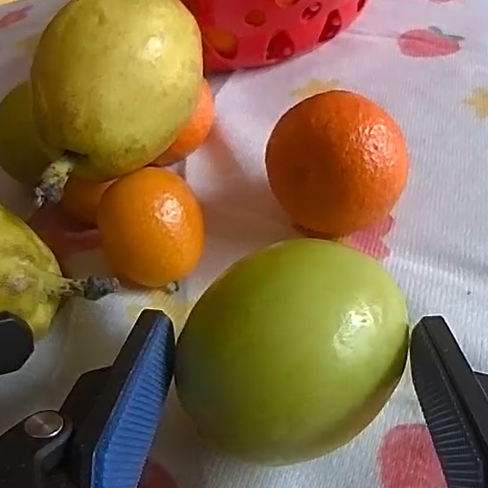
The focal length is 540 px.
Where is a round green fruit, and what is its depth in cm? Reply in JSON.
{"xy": [295, 348], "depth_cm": 10.1}
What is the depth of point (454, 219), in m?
0.175
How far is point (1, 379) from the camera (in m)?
0.149
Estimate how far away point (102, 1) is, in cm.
15.0
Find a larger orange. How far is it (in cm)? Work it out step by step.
Position in the image: (338, 161)
Edge pixels: (270, 189), (405, 137)
Apparent span = sqrt((405 - 270)^2 + (189 - 137)^2) = 145 px
True span ≈ 4.5 cm
Depth = focal length * true span / apparent span = 540 * 4.5 / 145 = 16.8 cm
